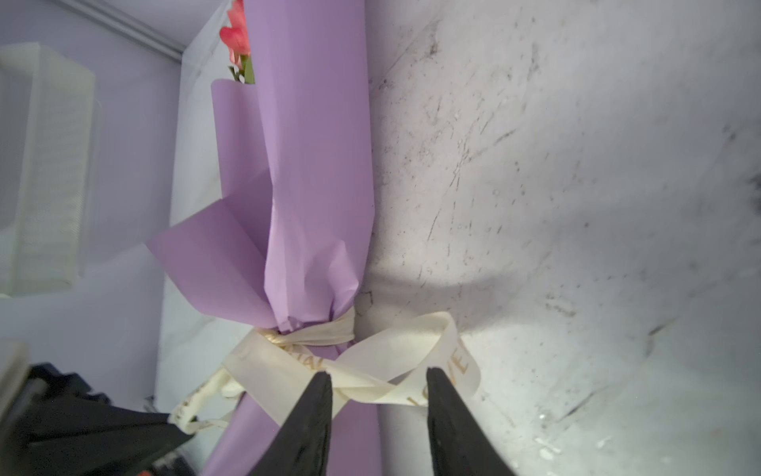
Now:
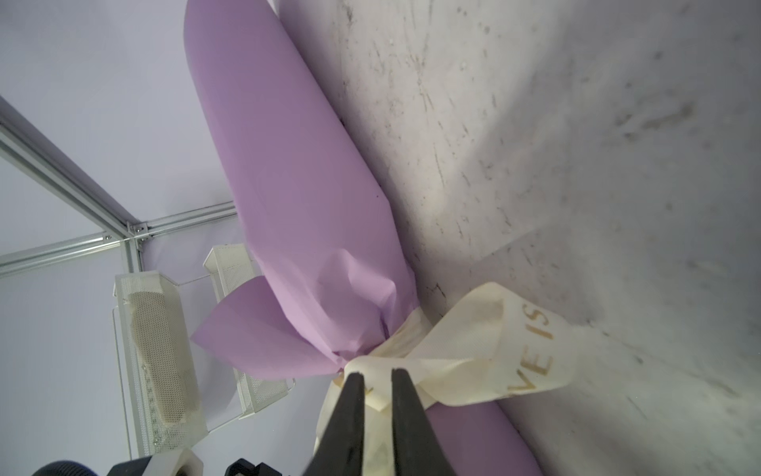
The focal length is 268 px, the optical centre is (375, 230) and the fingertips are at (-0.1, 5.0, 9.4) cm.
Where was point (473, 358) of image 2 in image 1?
[401, 365]
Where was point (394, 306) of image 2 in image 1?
[348, 300]
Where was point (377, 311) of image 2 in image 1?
[331, 297]
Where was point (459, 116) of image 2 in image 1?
[472, 214]
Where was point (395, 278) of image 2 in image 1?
[358, 280]
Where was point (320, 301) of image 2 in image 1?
[305, 274]
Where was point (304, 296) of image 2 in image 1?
[295, 264]
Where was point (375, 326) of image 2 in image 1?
[326, 309]
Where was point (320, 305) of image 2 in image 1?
[304, 277]
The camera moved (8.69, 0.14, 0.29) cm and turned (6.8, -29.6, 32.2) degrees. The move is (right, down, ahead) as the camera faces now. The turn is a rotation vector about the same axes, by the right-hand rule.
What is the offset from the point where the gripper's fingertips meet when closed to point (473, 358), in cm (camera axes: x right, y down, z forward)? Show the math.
Same point in image 1: (401, 365)
Lens distortion: small
With the camera's turn undone = (401, 365) rotated by (-6.8, 29.6, -32.2) degrees = (685, 361)
Shift in x = 685 − 473 = 212 px
Pixels from centre = 685 − 375 = 310 px
Depth = (focal length × move right − pixels from centre × move ahead) ÷ shift = (268 × 8.69 − 310 × 0.29) ÷ 212 = (2328.92 − 89.9) ÷ 212 = 2239.02 ÷ 212 = 10.6 cm
Right of the camera ≈ 3.9 cm
Down from the camera ≈ 4.7 cm
Offset = (right, down, depth) − fingertips = (3.9, 4.7, 10.6) − (-0.1, 5.0, 9.4) = (4.0, -0.3, 1.2) cm
Would the fingertips close on that exact spot? maybe
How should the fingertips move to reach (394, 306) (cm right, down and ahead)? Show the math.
Same point in image 1: (348, 300)
Lens distortion: small
With the camera's turn undone = (348, 300) rotated by (-6.8, 29.6, -32.2) degrees = (549, 307)
Shift in x = 549 − 394 = 155 px
Pixels from centre = 549 − 375 = 174 px
Depth = (focal length × move right − pixels from centre × move ahead) ÷ shift = (268 × 8.69 − 174 × 0.29) ÷ 155 = (2328.92 − 50.46) ÷ 155 = 2278.46 ÷ 155 = 14.7 cm
Right of the camera ≈ 1.1 cm
Down from the camera ≈ 3.9 cm
Offset = (right, down, depth) − fingertips = (1.1, 3.9, 14.7) − (-0.1, 5.0, 9.4) = (1.2, -1.1, 5.3) cm
Would the fingertips close on that exact spot? no
